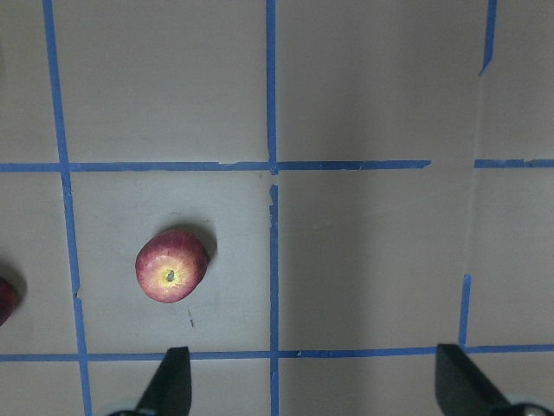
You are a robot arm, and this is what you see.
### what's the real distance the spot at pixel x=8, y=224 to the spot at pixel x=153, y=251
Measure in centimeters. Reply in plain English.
approx 19.4 cm

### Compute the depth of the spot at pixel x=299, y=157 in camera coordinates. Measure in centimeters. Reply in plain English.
I'd estimate 46.4 cm.

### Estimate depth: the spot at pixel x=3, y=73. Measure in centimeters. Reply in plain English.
43.8 cm.

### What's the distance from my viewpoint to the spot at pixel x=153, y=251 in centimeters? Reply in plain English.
The depth is 42.3 cm.

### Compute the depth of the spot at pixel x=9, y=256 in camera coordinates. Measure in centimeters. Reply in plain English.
It's 47.8 cm away.

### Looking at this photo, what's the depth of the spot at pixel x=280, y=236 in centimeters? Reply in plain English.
48.2 cm from the camera.

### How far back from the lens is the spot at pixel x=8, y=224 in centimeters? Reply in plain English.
47.0 cm from the camera.

